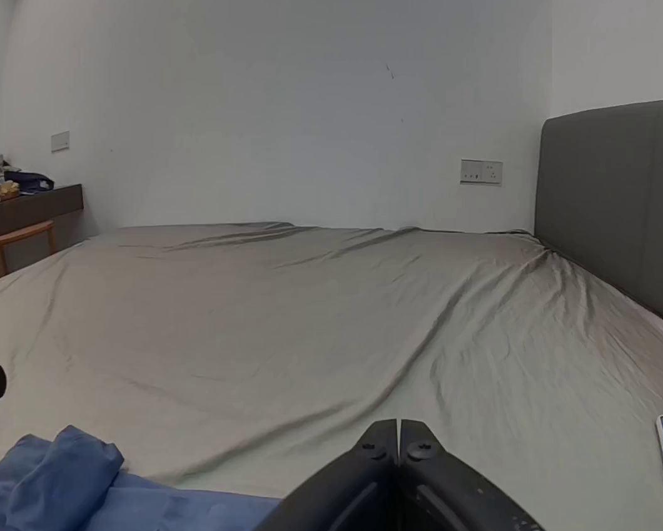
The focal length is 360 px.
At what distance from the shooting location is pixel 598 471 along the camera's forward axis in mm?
261

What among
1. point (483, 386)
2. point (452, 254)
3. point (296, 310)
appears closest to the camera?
point (483, 386)

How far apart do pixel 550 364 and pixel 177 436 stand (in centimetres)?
54.0

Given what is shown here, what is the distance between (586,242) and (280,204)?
1.182 metres

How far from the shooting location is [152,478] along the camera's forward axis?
1.024 feet

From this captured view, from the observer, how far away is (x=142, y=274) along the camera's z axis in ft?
3.136

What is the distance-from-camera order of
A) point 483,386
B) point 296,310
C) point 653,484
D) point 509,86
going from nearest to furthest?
1. point 653,484
2. point 483,386
3. point 296,310
4. point 509,86

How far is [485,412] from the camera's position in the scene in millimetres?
393

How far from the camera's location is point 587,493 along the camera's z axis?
242mm

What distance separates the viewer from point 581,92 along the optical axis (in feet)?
3.055

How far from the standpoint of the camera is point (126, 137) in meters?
1.530

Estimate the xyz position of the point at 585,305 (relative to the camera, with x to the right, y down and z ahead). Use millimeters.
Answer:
(564, 92, 650)

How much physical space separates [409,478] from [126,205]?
1.927 m

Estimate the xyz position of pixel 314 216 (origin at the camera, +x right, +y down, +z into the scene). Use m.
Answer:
(-0.073, -0.204, 1.501)

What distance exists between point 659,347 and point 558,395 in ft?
0.958

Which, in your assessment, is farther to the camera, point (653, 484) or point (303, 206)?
point (303, 206)

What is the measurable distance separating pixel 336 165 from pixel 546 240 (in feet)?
2.926

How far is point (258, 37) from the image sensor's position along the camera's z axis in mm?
1310

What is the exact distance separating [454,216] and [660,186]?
2.956 ft

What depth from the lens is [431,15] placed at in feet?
3.848

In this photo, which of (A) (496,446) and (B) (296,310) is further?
(B) (296,310)

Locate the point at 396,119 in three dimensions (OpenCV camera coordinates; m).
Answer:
(0.241, -0.586, 1.328)

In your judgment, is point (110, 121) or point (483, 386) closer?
point (483, 386)
